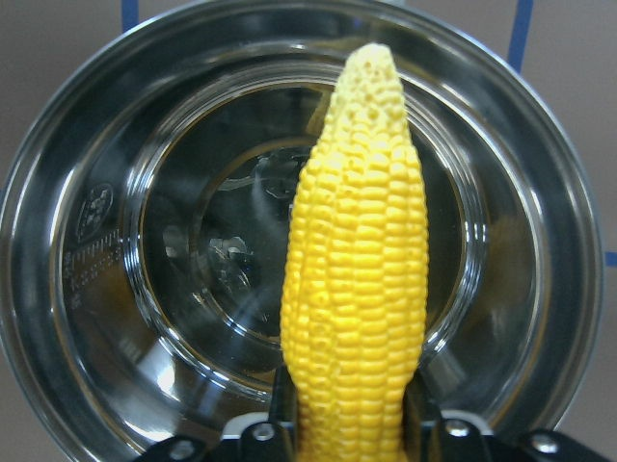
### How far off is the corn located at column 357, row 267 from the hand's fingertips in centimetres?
About 5.8 centimeters

